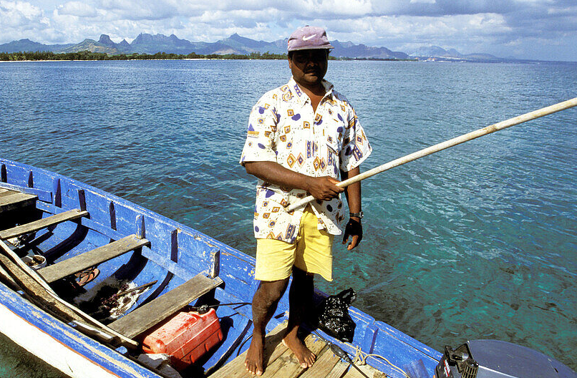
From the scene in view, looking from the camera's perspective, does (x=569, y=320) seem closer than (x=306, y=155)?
No

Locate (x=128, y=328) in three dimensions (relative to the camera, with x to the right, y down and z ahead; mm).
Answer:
(-1755, 1522, 4022)

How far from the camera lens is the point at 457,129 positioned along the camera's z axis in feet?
69.9

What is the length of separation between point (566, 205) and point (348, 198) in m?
10.8

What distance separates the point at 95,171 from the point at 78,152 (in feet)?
10.2

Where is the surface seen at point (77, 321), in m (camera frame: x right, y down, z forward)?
(-2.33, 1.47, 4.00)

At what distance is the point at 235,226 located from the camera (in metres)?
9.26

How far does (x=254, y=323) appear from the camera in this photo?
11.2 feet

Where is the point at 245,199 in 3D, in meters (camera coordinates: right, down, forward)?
(-1.25, 0.29, 10.90)

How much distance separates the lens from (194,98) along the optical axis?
3299 cm

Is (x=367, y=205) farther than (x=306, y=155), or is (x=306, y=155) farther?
(x=367, y=205)

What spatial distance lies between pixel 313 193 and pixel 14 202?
688 cm

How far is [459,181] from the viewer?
1283 centimetres

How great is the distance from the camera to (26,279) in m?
4.74

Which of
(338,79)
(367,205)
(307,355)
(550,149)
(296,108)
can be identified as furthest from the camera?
(338,79)

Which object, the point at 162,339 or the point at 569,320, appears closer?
the point at 162,339

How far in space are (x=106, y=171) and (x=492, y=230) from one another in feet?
38.6

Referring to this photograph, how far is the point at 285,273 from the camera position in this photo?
10.2 feet

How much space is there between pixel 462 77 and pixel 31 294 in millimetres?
79988

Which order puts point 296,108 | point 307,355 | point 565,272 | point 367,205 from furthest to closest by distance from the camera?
point 367,205
point 565,272
point 307,355
point 296,108

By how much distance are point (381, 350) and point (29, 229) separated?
570 cm

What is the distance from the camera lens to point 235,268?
16.1ft

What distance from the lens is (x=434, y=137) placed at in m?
19.1
